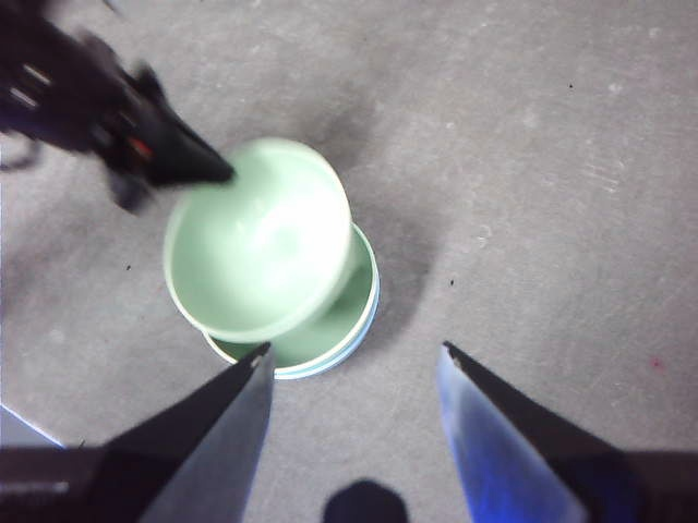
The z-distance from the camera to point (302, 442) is 37.5 cm.
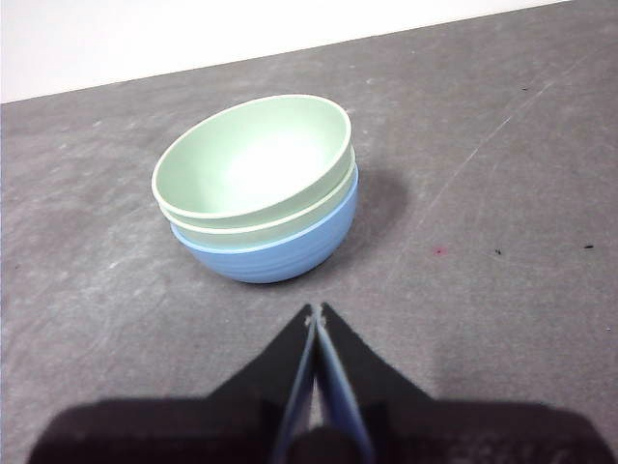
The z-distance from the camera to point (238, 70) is 71.4 cm.
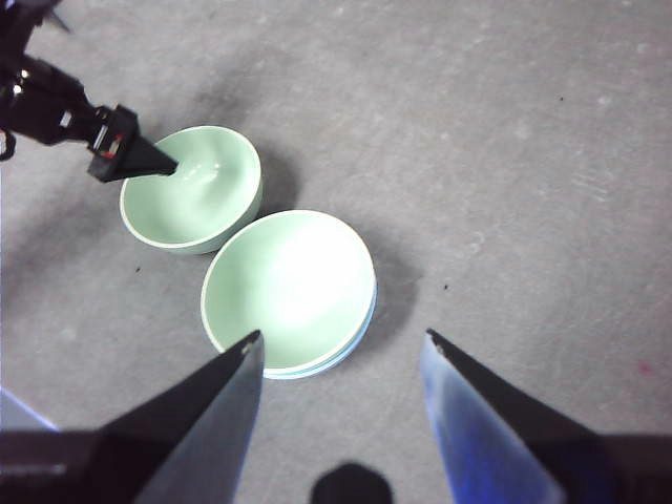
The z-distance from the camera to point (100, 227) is 50.5 cm.
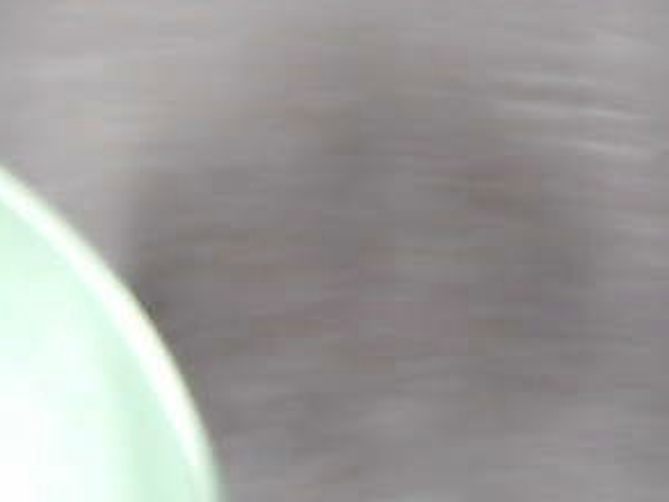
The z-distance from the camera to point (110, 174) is 30.0 cm.
